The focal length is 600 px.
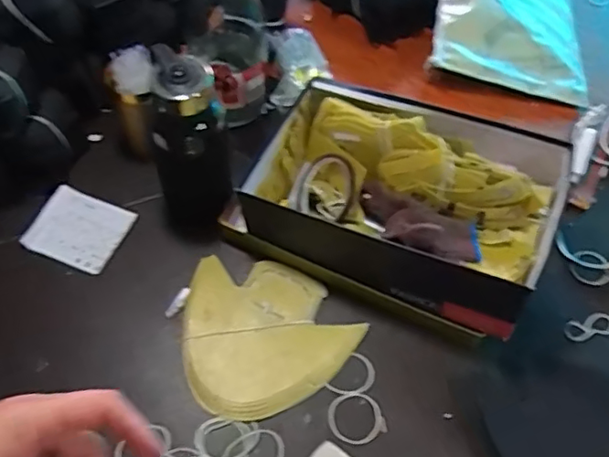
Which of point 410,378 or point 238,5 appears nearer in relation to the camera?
point 410,378

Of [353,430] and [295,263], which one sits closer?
[353,430]

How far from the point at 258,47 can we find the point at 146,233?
28.4 cm

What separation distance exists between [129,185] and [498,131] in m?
0.469

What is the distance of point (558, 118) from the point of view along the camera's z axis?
0.882m

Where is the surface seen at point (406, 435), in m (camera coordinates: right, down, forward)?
(0.108, 0.220, 0.637)

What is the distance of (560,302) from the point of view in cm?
71.7

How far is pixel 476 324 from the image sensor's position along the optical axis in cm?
65.5

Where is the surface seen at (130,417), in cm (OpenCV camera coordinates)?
(-10.2, 11.0, 35.1)

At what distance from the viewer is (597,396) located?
658 millimetres

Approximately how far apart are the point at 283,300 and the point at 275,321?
27 millimetres

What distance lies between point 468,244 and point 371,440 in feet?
0.759

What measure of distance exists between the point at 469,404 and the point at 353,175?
0.286 metres

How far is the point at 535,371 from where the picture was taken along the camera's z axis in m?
0.666

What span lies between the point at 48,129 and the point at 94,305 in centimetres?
22.1

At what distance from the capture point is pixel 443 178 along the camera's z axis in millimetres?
680

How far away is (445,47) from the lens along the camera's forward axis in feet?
2.828

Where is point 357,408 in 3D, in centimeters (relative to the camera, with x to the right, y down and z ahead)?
(5.8, 19.4, 64.9)

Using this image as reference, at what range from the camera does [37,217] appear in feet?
2.462

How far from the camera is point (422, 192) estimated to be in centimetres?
70.1

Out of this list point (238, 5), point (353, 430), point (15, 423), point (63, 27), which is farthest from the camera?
point (238, 5)

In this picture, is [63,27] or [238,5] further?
[238,5]

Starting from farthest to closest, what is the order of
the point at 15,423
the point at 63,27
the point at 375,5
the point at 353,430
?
the point at 375,5 → the point at 63,27 → the point at 353,430 → the point at 15,423
